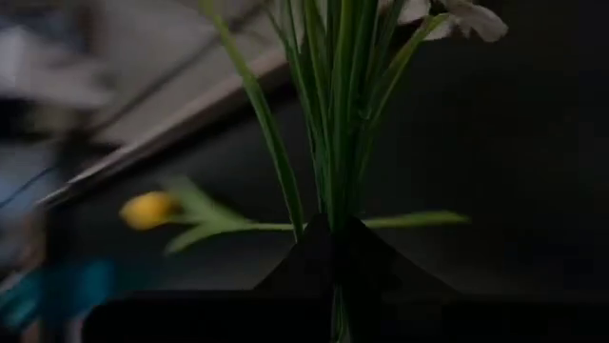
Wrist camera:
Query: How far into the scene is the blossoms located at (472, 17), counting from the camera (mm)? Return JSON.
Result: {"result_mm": 185}
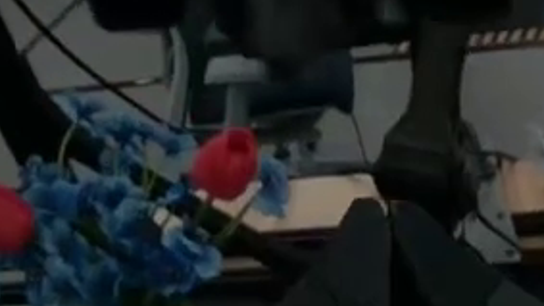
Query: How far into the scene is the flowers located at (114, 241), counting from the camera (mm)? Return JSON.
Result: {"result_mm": 373}
